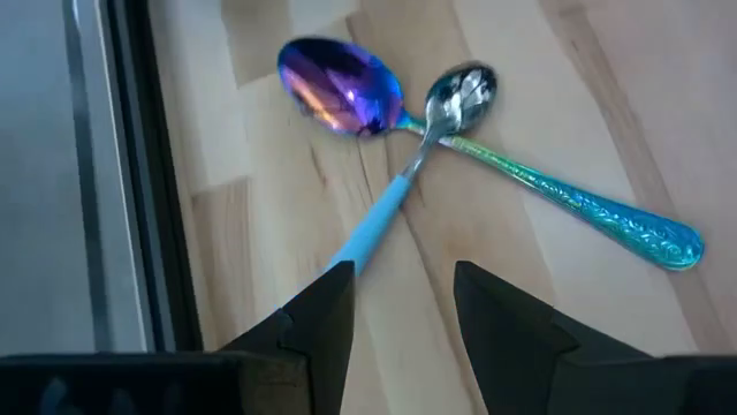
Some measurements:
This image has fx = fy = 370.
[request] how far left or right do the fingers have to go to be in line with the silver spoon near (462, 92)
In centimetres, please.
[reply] right by 3.3 centimetres
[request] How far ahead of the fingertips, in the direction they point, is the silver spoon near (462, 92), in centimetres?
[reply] 9.1 centimetres
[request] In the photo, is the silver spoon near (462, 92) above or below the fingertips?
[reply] above
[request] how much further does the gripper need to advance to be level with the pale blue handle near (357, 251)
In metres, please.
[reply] 0.066 metres
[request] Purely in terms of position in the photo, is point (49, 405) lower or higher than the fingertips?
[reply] lower
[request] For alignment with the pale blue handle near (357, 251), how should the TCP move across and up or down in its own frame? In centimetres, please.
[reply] left by 1.7 centimetres, down by 2.5 centimetres
